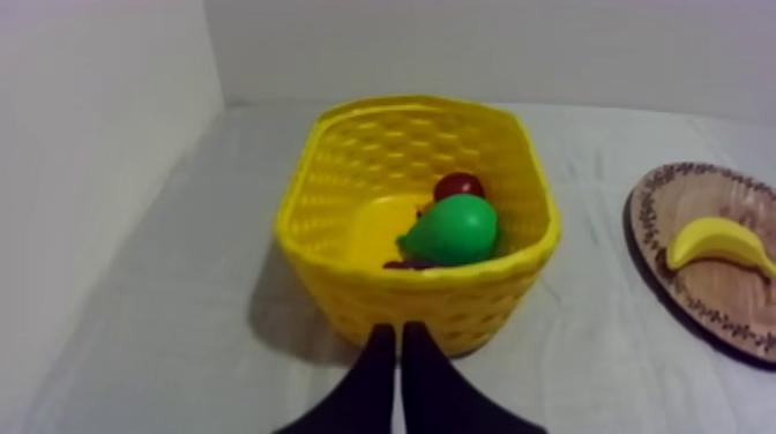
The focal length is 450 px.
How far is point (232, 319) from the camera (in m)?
0.347
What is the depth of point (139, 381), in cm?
29.7
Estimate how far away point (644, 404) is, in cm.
26.2
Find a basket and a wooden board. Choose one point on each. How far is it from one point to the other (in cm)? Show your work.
Basket: at (392, 142), depth ≈ 42.1 cm
Wooden board: at (717, 296), depth ≈ 31.9 cm
Gap across the image ≈ 32.8 cm
Depth gap = 42.1 - 31.9 = 10.2 cm
Distance = √(gap across the image² + depth gap²) = √(32.8² + 10.2²) = 34.3 cm
